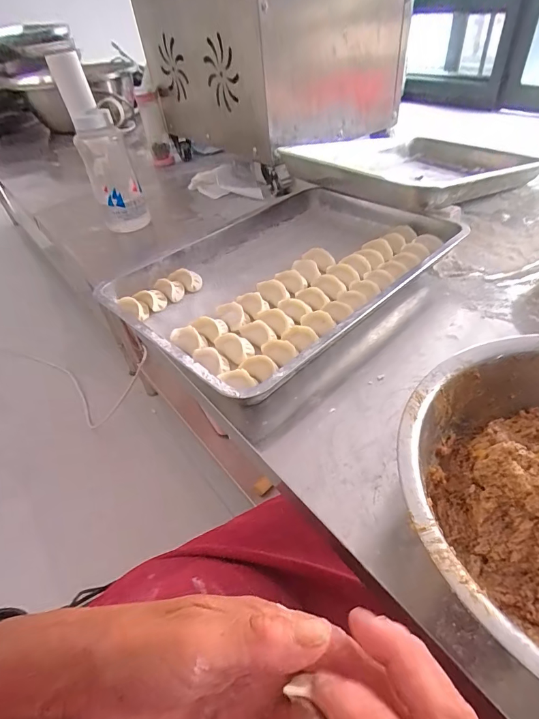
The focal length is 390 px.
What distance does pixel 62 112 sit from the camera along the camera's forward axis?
171.0 cm

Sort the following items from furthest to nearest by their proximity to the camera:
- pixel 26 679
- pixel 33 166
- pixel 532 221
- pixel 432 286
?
pixel 33 166, pixel 532 221, pixel 432 286, pixel 26 679

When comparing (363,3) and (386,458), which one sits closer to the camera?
(386,458)

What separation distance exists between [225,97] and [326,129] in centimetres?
21.9

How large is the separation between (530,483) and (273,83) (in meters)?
0.800

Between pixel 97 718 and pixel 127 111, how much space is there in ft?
6.849

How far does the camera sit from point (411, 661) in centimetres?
14.3

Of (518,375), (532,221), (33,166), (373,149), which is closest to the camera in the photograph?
(518,375)

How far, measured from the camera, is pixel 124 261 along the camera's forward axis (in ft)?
2.387

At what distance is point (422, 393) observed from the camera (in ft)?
1.017

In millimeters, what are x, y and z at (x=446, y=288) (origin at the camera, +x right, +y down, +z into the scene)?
(257, -102, 557)

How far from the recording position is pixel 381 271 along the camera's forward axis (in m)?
0.566

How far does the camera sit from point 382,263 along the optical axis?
574 mm

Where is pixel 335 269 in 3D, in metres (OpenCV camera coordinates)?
(0.099, -0.133, 0.584)

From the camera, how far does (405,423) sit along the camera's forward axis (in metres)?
0.292

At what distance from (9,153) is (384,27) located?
5.218 feet

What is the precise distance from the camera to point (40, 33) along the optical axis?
1.653 m

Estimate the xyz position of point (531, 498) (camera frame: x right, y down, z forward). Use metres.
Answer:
(0.184, 0.098, 0.260)

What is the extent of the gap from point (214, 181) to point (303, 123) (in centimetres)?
24.3

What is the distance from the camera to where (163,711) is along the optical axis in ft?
0.506

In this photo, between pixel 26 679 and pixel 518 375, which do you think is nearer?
pixel 26 679

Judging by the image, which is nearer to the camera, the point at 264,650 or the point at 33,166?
the point at 264,650
